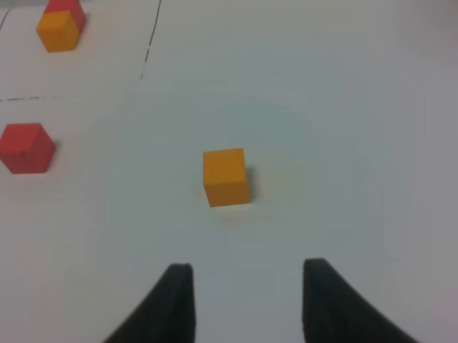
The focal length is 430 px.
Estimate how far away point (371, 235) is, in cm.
38.2
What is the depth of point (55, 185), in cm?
46.2
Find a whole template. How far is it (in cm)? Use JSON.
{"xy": [61, 24], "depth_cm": 59.2}
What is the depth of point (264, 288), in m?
0.362
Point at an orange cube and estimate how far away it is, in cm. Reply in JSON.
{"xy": [227, 176], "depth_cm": 39.1}
